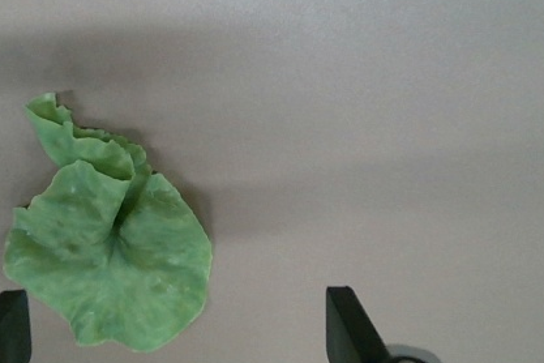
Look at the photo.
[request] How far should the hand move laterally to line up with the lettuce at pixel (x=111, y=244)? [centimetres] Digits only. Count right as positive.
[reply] -3.9
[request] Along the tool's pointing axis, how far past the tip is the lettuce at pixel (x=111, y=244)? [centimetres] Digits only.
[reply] 8.9
